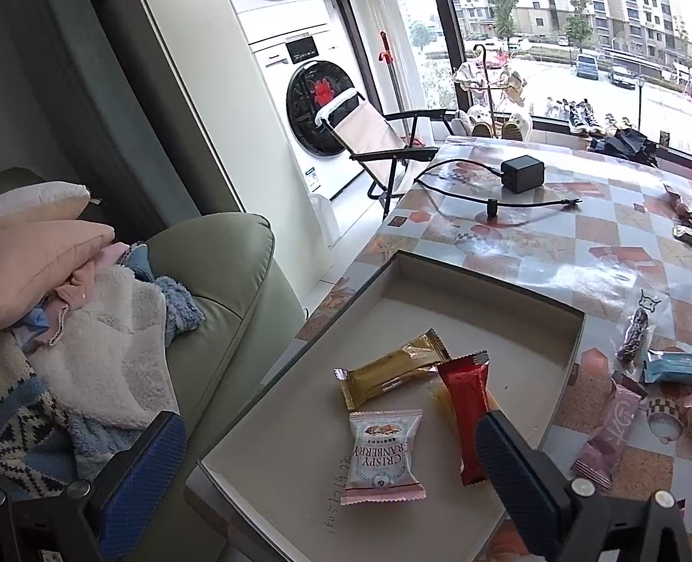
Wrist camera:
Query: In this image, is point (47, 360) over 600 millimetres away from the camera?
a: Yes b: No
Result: b: No
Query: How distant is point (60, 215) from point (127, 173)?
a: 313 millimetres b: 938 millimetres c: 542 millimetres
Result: a: 313 millimetres
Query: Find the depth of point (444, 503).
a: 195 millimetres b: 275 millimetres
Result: a: 195 millimetres
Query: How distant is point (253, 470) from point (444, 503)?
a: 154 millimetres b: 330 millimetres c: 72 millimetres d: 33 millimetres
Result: a: 154 millimetres
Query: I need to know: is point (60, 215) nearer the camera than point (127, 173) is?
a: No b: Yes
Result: b: Yes
